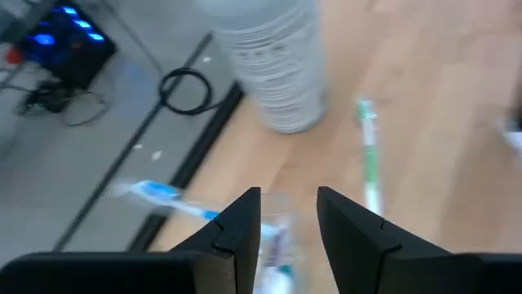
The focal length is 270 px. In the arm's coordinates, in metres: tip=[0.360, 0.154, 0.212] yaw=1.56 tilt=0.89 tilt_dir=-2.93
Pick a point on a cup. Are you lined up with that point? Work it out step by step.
Cup: pixel (273, 245)
Going straight down, the gripper lands at: (324, 259)
Offset right in the image ~ -0.057 m
Offset up in the image ~ 0.017 m
Image right, in the arm's axes = (cos(yaw), sin(yaw)) = (cos(1.56), sin(1.56)) = (0.011, 1.000)
Image up, in the arm's axes = (-sin(yaw), cos(yaw)) = (-1.000, 0.011)
Move = offset right * image right + offset up * image up = -0.057 * (0.011, 1.000) + 0.017 * (-1.000, 0.011) = (-0.018, -0.057) m
Target = tip + move = (0.360, 0.154) + (-0.018, -0.057) = (0.342, 0.097) m
Length of the move = sqrt((-0.018)**2 + (-0.057)**2) = 0.060 m
Lined up (within 0.02 m)? 0.060 >= 0.02, so no
